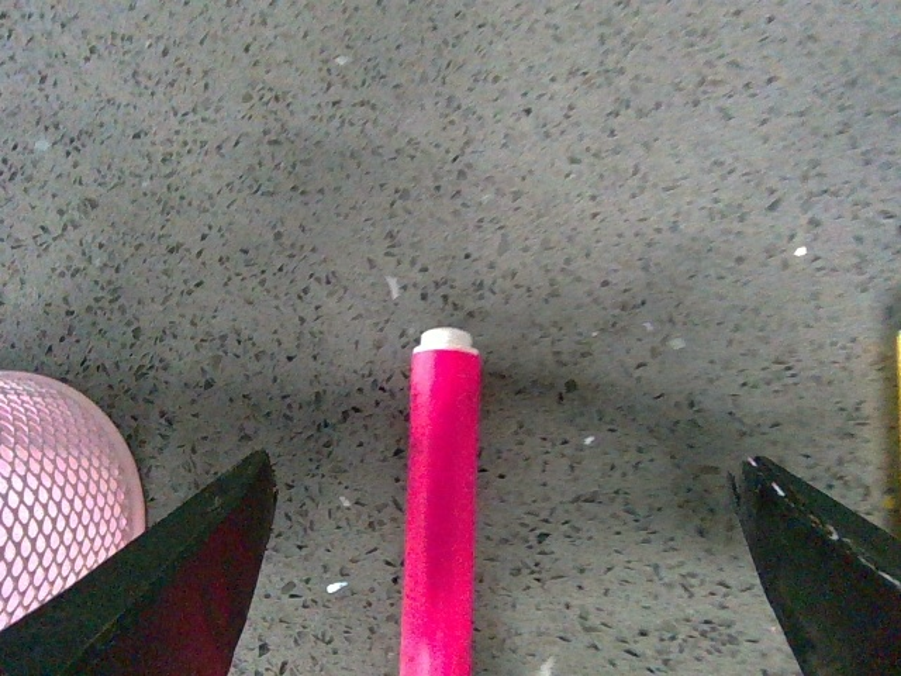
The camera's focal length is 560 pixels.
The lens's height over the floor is 13.7 cm.
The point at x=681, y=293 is 0.0 cm above the floor.
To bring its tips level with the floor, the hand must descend 3.4 cm.
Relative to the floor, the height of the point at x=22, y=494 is 2.3 cm.
